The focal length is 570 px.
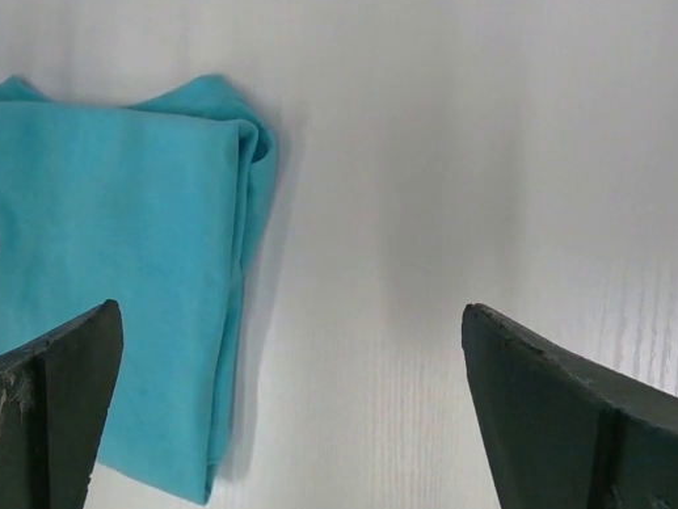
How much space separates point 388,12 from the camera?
29.1cm

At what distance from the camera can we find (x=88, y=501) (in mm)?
348

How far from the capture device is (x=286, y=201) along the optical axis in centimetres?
30.7

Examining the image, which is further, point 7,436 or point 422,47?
point 422,47

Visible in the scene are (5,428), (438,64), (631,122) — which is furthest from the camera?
(438,64)

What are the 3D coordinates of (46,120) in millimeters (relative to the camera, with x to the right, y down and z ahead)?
(-176, -81, 329)

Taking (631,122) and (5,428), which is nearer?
(5,428)

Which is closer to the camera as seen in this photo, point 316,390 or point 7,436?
point 7,436

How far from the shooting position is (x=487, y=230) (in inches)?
10.83

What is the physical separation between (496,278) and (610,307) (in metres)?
0.050

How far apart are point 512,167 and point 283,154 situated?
0.119 metres

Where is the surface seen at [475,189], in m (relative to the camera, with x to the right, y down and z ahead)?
(0.065, -0.031, 0.277)

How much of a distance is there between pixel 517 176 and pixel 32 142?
0.281 metres

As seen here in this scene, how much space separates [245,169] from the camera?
299 millimetres

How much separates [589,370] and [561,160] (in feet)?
0.604

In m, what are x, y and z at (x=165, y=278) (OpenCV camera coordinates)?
(-0.099, 0.014, 0.319)

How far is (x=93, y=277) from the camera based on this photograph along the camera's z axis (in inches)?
13.05

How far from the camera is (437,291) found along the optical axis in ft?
0.926

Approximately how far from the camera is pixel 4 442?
0.285ft

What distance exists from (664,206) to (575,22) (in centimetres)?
9.3

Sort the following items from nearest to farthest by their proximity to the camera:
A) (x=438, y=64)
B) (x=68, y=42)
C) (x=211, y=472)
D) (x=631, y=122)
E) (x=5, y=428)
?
1. (x=5, y=428)
2. (x=631, y=122)
3. (x=438, y=64)
4. (x=211, y=472)
5. (x=68, y=42)

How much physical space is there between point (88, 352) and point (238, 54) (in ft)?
0.779

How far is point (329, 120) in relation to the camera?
0.300m
